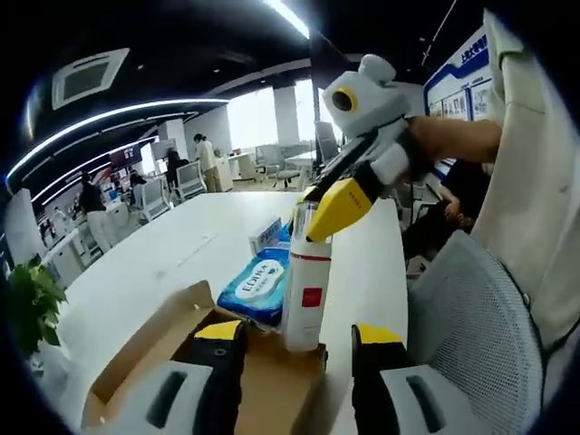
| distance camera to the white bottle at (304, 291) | 5.1 inches |
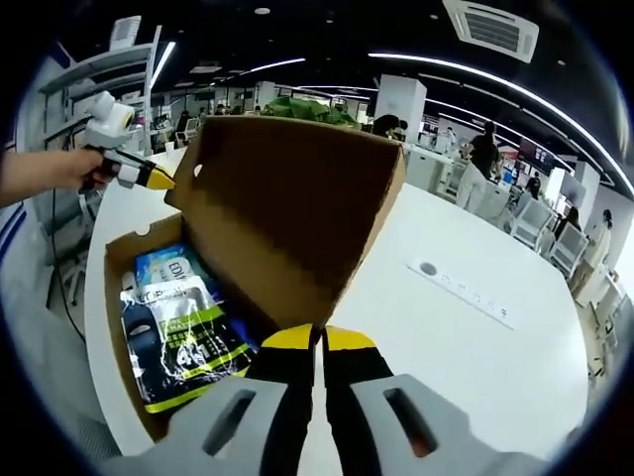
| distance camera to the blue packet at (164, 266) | 10.2 inches |
